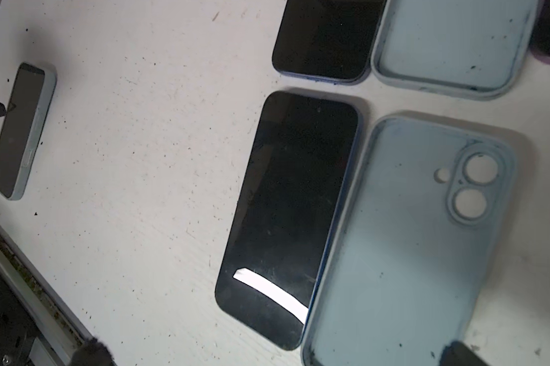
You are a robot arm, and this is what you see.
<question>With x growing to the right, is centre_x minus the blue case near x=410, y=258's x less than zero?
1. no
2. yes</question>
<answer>2</answer>
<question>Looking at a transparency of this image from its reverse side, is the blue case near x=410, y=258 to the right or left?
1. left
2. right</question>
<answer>1</answer>
